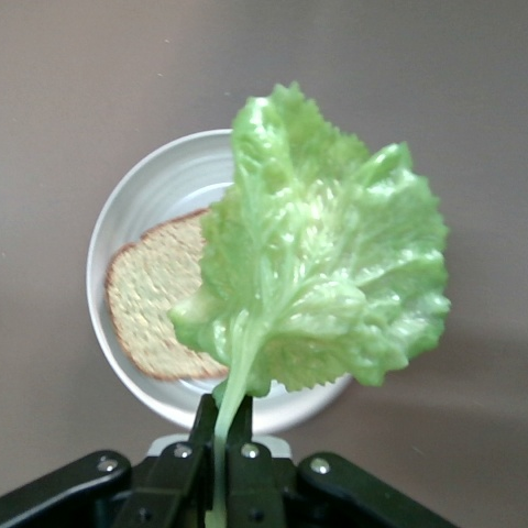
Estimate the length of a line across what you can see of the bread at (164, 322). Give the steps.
Actual size ≈ 10.4 cm
Edges: (151, 229), (172, 379)
Size in pixels = sqrt((172 - 151)^2 + (379 - 229)^2) = 151 px
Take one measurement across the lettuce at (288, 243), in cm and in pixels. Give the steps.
Actual size ≈ 10.9 cm
Edges: (234, 121), (346, 372)
Size in pixels = sqrt((346 - 234)^2 + (372 - 121)^2) = 275 px
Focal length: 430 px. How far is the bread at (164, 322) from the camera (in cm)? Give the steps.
Depth = focal length * actual size / size in pixels = 430 * 10.4 / 151 = 29.6 cm
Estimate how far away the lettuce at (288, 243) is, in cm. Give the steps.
Depth = focal length * actual size / size in pixels = 430 * 10.9 / 275 = 17.0 cm
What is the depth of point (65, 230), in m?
0.334
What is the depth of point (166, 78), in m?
0.312
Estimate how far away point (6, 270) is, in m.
0.349
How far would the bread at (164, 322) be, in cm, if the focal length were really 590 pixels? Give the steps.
Depth = focal length * actual size / size in pixels = 590 * 10.4 / 151 = 40.6 cm
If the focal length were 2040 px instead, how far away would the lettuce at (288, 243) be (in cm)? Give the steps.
Depth = focal length * actual size / size in pixels = 2040 * 10.9 / 275 = 80.9 cm
